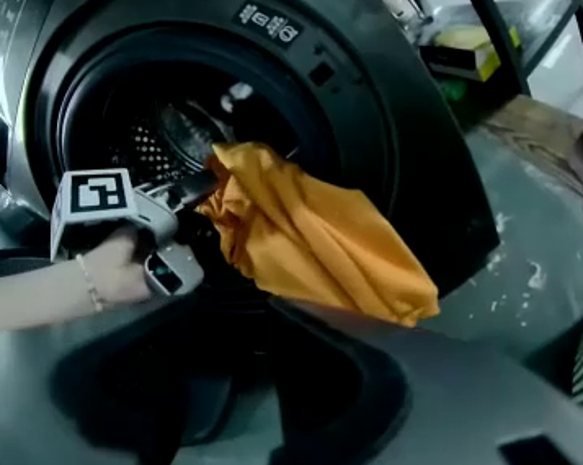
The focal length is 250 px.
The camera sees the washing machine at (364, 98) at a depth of 8.3 inches.
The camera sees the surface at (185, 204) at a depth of 9.4 inches.
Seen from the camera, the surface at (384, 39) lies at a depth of 6.9 inches.
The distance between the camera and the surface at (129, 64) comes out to 6.6 inches.
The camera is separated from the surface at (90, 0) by 4.2 inches.
